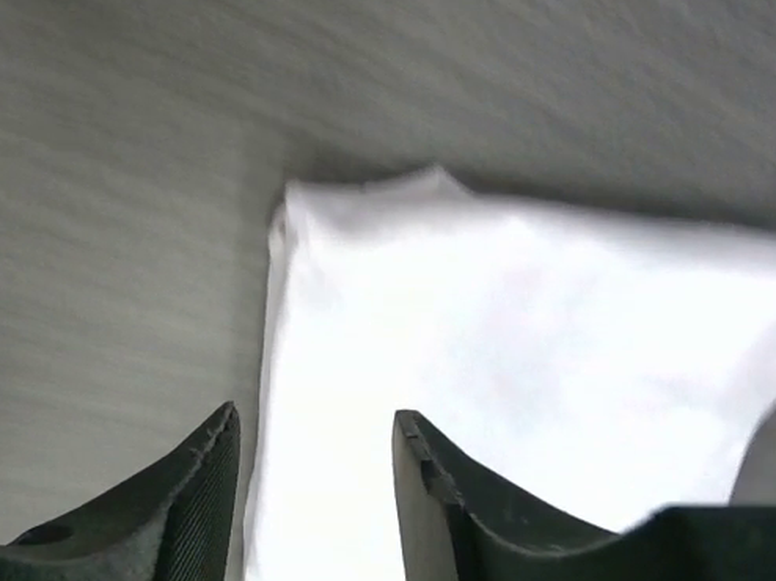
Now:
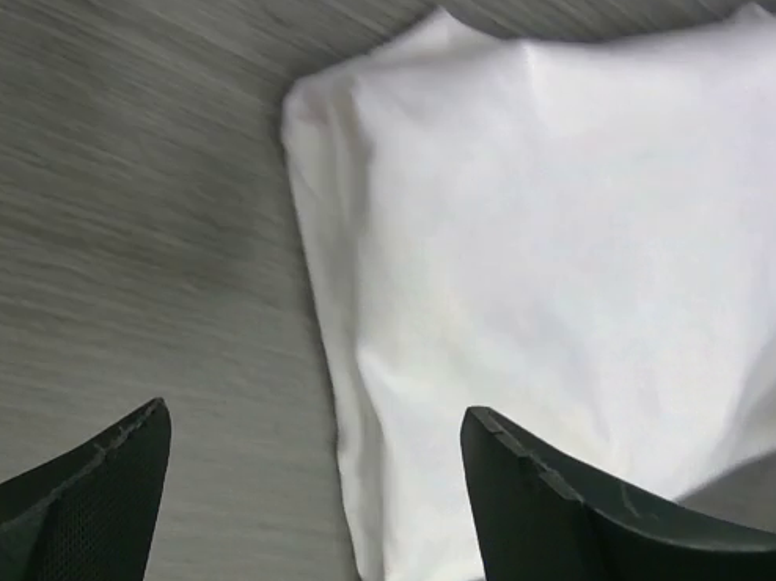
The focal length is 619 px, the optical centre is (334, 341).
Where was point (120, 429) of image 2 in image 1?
on the gripper
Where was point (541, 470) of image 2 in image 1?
on the gripper
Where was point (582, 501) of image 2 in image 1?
on the gripper
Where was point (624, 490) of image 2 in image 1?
on the gripper
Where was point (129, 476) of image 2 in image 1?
on the gripper
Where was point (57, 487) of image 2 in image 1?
on the gripper
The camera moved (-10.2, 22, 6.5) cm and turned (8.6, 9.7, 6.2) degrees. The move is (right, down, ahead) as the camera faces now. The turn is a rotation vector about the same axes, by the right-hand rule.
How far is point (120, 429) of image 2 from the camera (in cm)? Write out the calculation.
Match in image 1: it moves with the camera, so can't triangulate
Depth ≈ 12.4 cm
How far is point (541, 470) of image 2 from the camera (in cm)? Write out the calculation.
Match in image 1: it moves with the camera, so can't triangulate
Depth ≈ 10.0 cm
